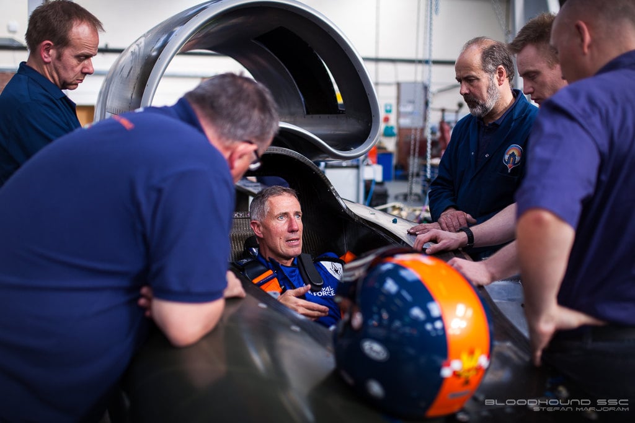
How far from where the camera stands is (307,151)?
123 inches

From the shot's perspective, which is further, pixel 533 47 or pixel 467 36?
pixel 467 36

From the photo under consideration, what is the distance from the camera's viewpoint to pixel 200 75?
12.4 m

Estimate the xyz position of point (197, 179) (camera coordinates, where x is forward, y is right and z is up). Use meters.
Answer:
(1.14, -0.28, 0.08)

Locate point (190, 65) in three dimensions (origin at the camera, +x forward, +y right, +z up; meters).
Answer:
(12.65, -3.30, 3.81)

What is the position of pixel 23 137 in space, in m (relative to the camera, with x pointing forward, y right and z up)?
(2.24, -1.35, 0.34)

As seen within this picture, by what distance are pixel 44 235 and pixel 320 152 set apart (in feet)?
6.72

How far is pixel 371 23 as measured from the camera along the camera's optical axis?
45.3 feet

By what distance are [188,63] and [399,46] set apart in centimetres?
606

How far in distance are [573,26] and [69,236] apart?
4.54 ft

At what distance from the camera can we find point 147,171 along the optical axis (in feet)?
3.75

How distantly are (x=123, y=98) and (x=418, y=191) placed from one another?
941 centimetres

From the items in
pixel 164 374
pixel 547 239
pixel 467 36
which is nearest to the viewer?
pixel 547 239

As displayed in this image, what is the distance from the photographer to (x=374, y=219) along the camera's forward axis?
9.47 feet

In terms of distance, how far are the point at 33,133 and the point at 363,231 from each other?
1.79m

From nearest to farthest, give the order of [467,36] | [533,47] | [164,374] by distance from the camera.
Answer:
[164,374] → [533,47] → [467,36]

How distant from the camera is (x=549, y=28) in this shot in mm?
2293

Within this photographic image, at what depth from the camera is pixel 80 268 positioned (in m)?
1.18

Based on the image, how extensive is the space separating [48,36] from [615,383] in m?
2.68

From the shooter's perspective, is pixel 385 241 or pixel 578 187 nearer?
pixel 578 187

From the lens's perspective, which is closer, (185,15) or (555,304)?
(555,304)

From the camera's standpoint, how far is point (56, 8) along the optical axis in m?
2.35

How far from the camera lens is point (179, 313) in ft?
3.92
